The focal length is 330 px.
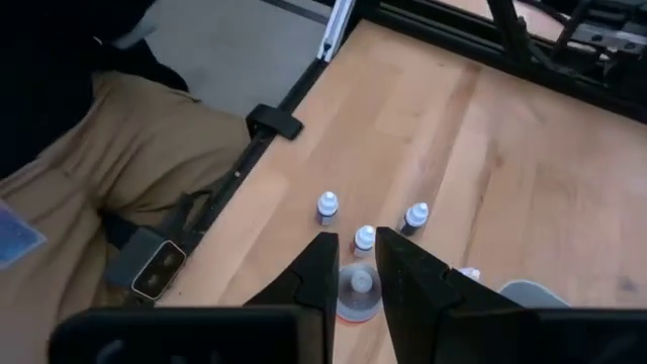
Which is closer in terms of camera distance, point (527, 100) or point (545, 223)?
point (545, 223)

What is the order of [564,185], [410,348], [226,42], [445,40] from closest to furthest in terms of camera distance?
[410,348] < [564,185] < [445,40] < [226,42]

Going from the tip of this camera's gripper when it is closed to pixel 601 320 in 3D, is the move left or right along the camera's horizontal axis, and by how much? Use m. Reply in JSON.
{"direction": "right", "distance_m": 0.019}

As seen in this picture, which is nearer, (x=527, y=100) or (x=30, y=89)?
(x=527, y=100)

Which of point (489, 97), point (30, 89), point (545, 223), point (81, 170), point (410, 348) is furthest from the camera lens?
point (81, 170)

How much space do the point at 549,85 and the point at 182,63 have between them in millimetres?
1516

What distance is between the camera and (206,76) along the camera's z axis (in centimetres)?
148.9

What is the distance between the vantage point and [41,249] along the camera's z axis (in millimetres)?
493

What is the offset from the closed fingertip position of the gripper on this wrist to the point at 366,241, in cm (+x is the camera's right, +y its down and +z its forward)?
(2.4, 3.0, 16.6)

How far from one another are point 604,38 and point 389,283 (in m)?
0.46

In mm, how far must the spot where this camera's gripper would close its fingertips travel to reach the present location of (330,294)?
41

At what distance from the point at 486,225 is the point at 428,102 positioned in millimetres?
167

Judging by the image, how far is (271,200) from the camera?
328 mm

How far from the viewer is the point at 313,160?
0.35 m

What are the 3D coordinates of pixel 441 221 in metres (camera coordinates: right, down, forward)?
(0.117, 0.039, 0.330)

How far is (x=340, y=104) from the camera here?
0.40 metres

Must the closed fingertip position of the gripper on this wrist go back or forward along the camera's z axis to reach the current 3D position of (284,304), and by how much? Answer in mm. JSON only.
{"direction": "back", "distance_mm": 50}

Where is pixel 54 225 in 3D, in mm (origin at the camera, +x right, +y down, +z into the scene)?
(-434, 68, 518)

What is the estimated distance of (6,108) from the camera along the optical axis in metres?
0.47

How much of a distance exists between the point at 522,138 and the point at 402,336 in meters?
0.39

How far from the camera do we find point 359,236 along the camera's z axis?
10.99 inches

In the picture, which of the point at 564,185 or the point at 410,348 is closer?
the point at 410,348

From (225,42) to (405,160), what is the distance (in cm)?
152.4

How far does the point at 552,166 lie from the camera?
0.38 m

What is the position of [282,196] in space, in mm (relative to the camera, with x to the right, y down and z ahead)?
(-43, 13, 331)

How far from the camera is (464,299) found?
0.06m

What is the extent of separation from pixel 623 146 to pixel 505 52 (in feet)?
0.60
